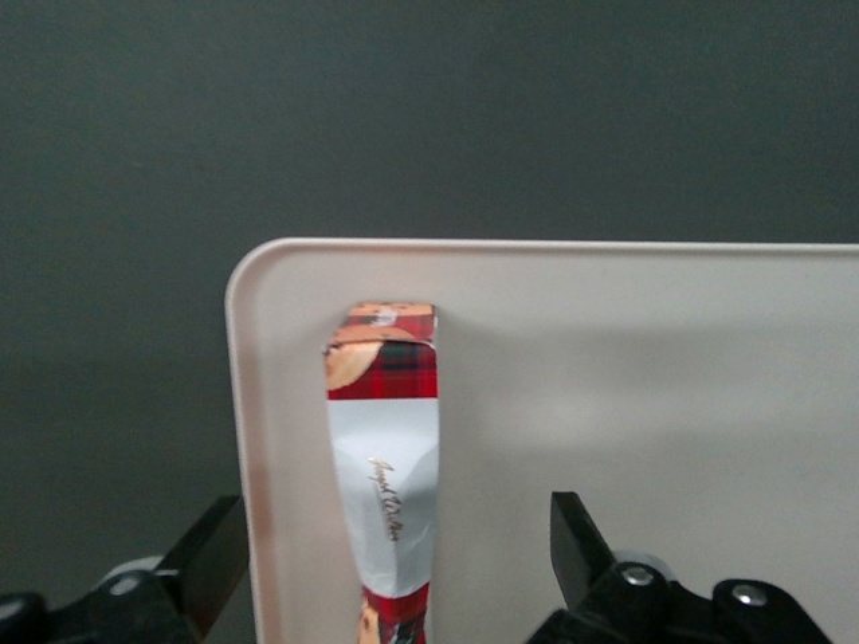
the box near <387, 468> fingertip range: 0.4 inches
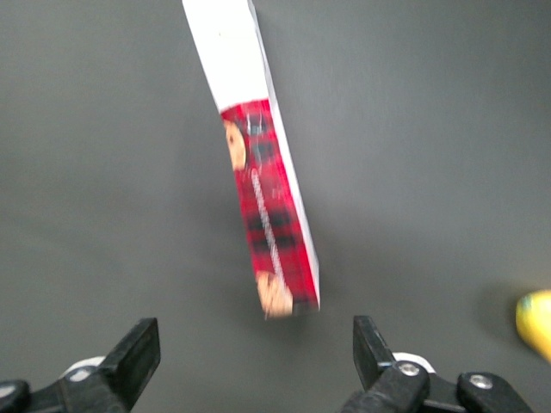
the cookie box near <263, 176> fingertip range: 3.8 inches
